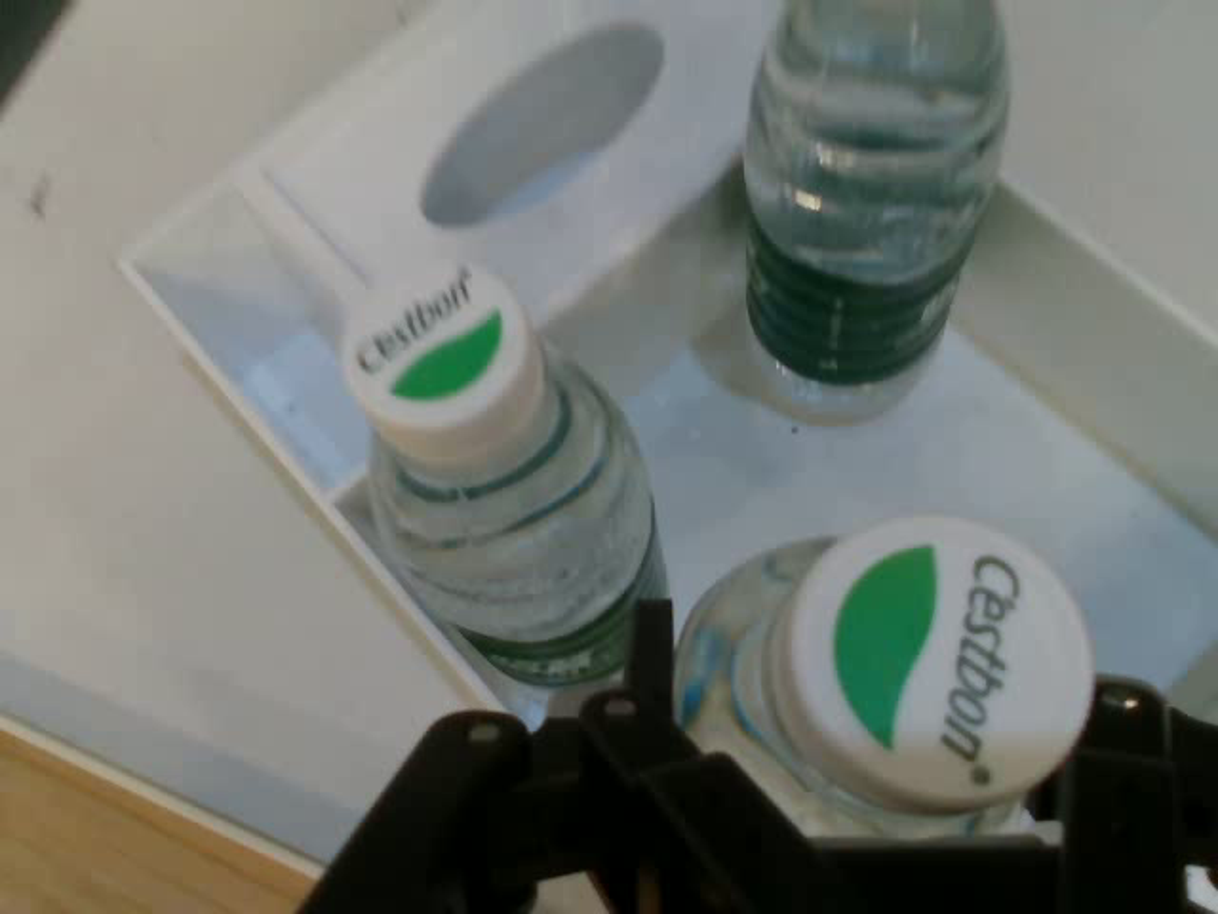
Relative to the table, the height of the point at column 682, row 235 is 68 mm.
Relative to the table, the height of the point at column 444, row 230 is 78 mm.
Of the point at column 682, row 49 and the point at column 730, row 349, the point at column 730, row 349 is lower.
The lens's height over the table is 359 mm.
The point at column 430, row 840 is 245 mm above the table.
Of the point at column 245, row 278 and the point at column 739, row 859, the point at column 739, row 859 is higher.
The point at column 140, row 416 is 0 mm above the table.
